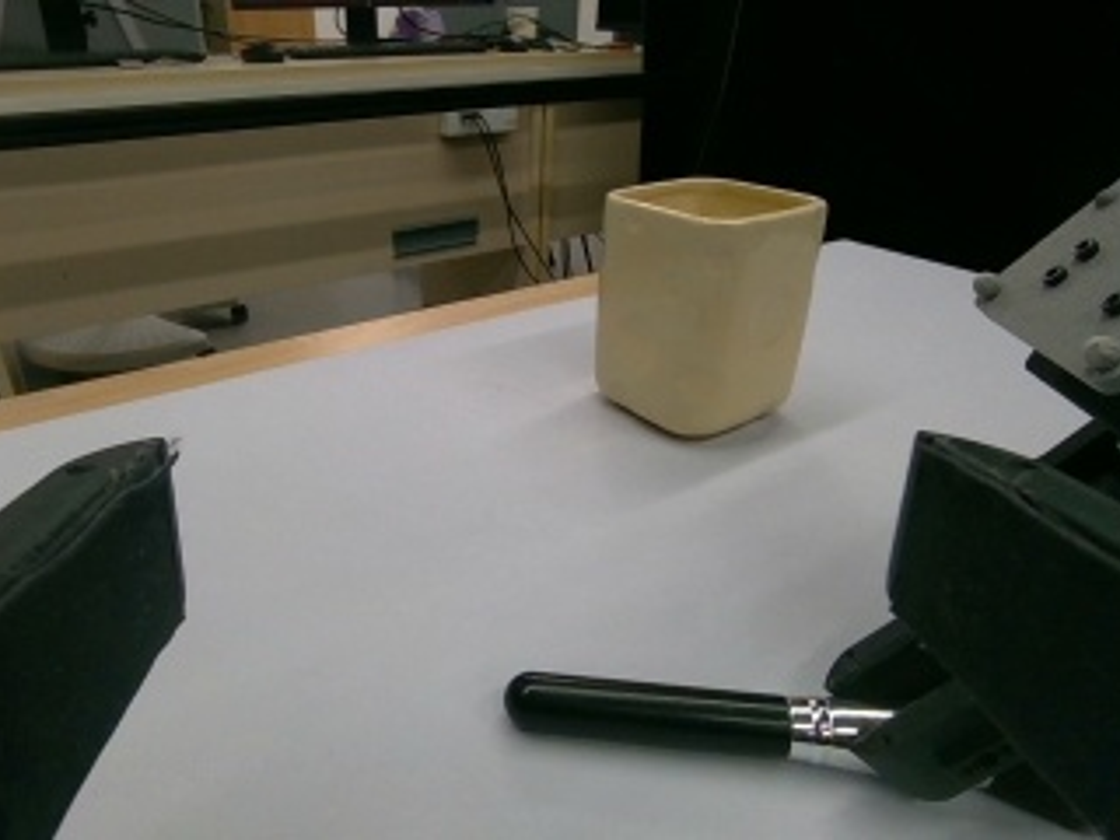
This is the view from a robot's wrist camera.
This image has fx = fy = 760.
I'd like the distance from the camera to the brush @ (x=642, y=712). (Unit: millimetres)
215

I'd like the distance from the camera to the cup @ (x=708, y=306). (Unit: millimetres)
338

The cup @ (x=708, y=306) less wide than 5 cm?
no

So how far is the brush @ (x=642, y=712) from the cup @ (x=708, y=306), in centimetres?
19.1

